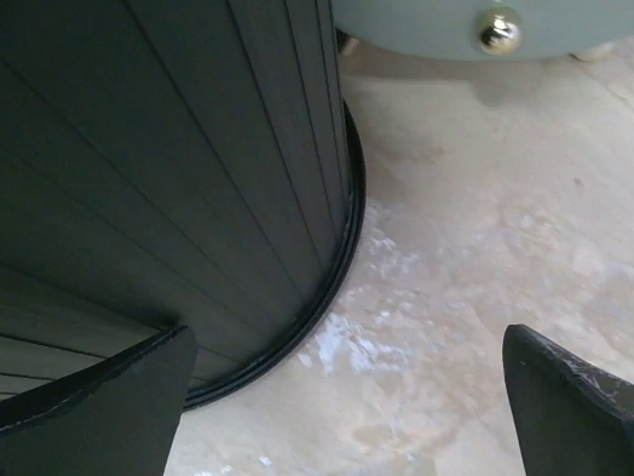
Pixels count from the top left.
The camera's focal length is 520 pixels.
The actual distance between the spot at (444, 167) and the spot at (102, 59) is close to 0.245m.
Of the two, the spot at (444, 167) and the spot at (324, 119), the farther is the spot at (444, 167).
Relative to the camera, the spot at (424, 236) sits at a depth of 0.287m.
